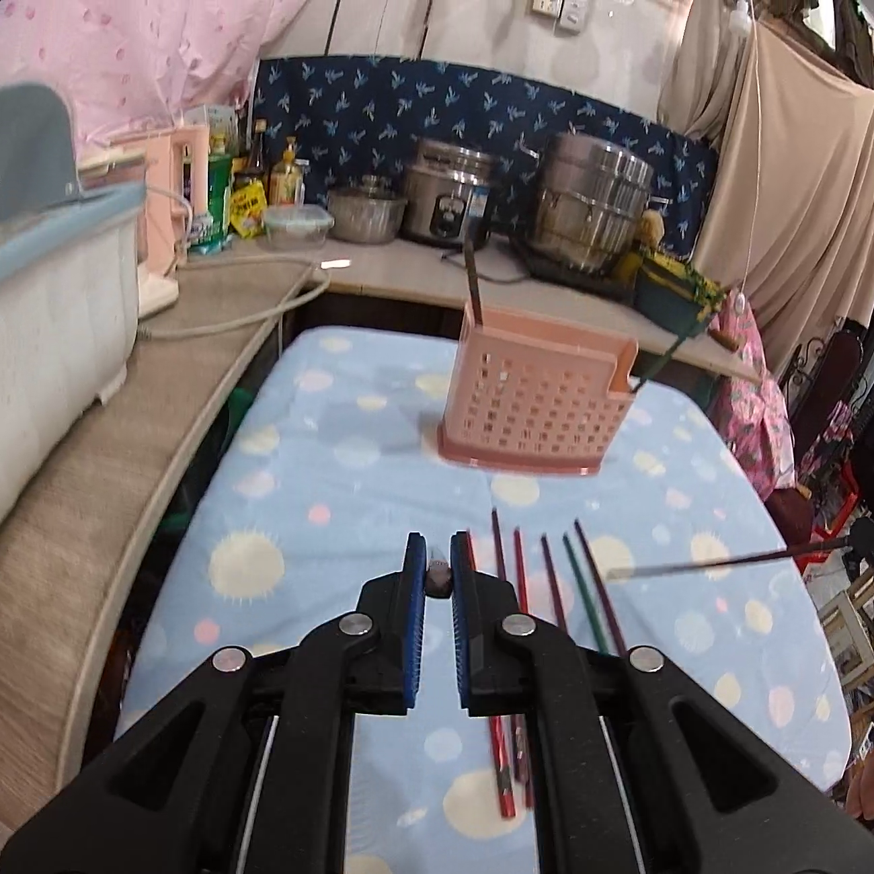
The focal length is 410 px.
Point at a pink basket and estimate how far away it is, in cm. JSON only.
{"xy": [536, 403], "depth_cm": 37.3}
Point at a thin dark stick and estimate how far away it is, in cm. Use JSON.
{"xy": [726, 563], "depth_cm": 36.1}
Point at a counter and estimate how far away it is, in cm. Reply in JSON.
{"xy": [192, 376], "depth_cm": 34.8}
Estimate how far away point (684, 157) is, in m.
0.90
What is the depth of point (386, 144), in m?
0.97
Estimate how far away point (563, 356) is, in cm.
34.0
